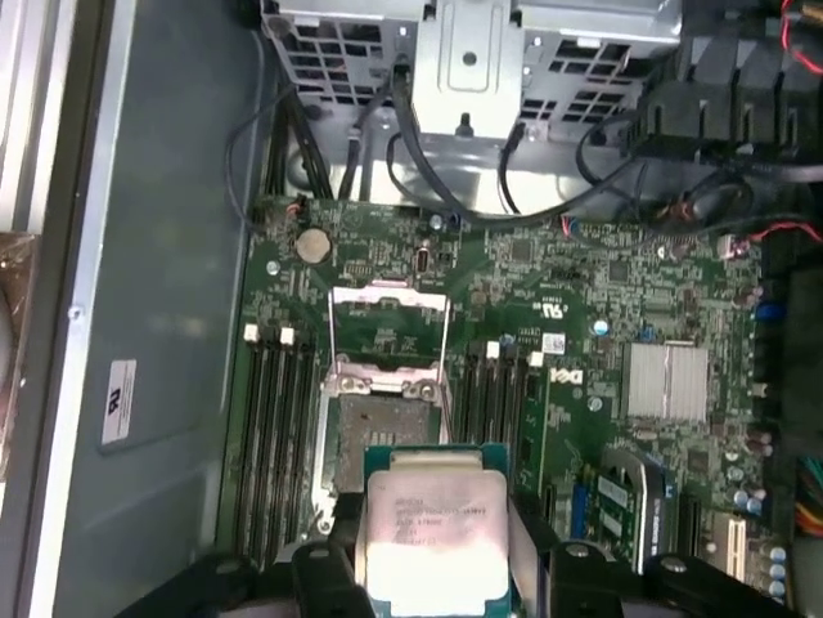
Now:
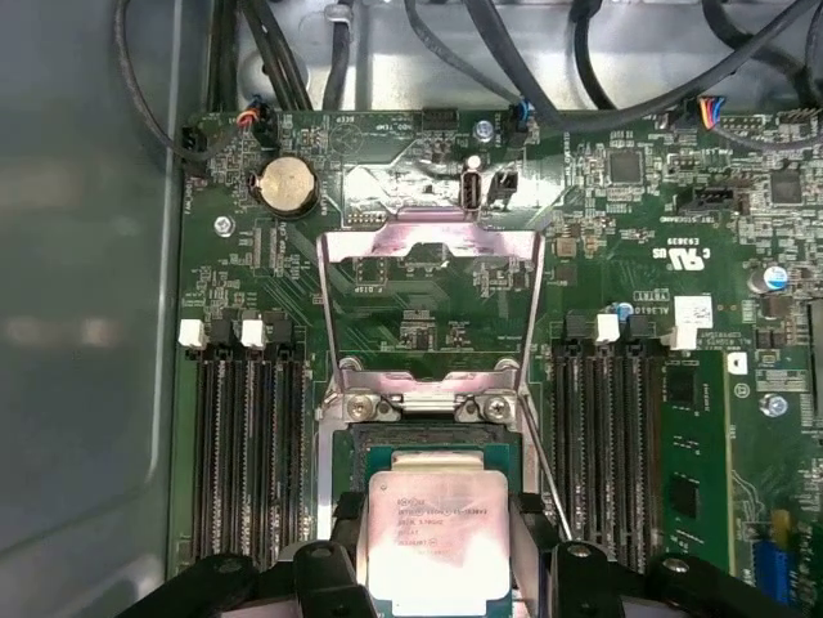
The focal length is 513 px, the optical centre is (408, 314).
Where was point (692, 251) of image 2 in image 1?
[556, 306]
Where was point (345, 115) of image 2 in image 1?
[352, 204]
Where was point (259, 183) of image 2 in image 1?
[296, 244]
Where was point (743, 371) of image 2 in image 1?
[580, 382]
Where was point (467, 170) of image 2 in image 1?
[421, 248]
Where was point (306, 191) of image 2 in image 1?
[324, 251]
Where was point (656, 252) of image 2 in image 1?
[534, 305]
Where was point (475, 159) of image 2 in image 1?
[427, 241]
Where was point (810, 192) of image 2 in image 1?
[633, 276]
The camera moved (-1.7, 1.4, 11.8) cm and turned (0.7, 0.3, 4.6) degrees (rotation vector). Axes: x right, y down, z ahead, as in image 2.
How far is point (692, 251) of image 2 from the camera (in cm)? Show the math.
In image 1: (556, 306)
Lens distortion: small
Corrected for the turn = (556, 306) rotated by (-0.7, -0.3, -4.6) degrees = (552, 301)
Disparity in x = 552 − 692 = -140 px
Pixels from centre = 552 − 408 = 144 px
Depth = (focal length × move right − pixels from centre × move ahead) ÷ disparity = (513 × (-1.7) − 144 × 11.8) ÷ (-140) = (-872.1 − 1699.2) ÷ (-140) = -2571.3 ÷ (-140) = 18.4 cm
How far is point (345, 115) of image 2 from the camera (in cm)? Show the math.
In image 1: (352, 204)
Lens distortion: small
Corrected for the turn = (352, 204) rotated by (-0.7, -0.3, -4.6) degrees = (341, 215)
Disparity in y = 215 − 115 = 100 px
Pixels from centre = 215 − 314 = -99 px
Depth = (focal length × move down − pixels from centre × move ahead) ÷ disparity = (513 × 1.4 − (-99) × 11.8) ÷ 100 = (718.2 − (-1168.2)) ÷ 100 = 1886.4 ÷ 100 = 18.9 cm
